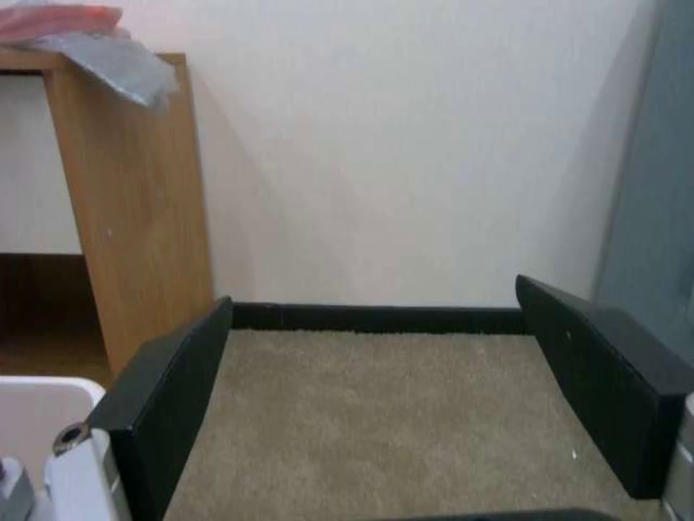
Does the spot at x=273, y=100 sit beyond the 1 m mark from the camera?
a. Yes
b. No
b

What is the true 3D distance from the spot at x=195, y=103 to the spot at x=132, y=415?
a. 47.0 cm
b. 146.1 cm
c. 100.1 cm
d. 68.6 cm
d

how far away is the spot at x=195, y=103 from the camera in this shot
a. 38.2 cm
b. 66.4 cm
b

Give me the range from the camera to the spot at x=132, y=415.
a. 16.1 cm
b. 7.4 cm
b

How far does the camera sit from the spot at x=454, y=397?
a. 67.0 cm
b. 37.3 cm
a

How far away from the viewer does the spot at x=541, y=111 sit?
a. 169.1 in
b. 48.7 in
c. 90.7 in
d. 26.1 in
d

